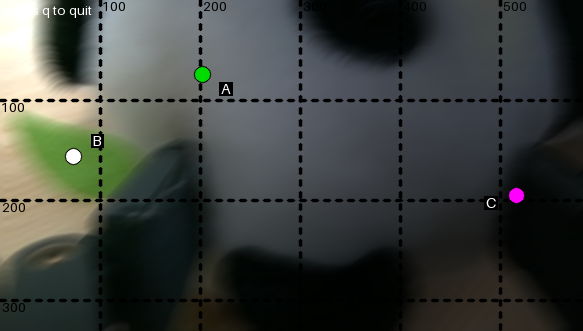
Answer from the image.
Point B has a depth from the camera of 142 mm.
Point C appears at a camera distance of 80 mm.
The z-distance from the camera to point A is 89 mm.
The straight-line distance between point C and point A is 67 mm.
